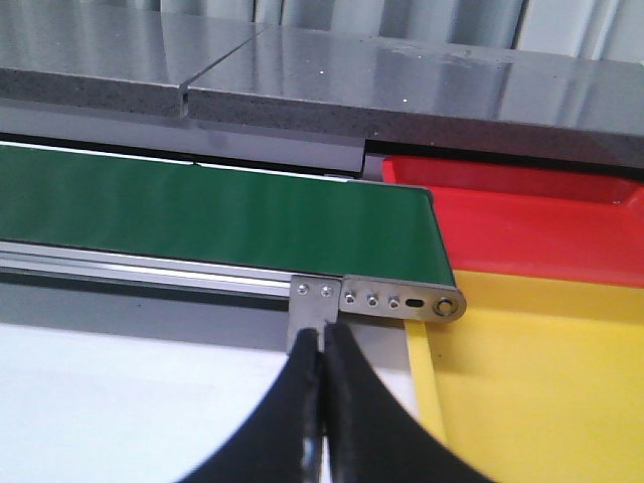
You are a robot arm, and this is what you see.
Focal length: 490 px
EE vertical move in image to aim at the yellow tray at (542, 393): down
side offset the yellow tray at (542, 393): right: 5.8 inches
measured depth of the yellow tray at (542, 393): 13.3 inches
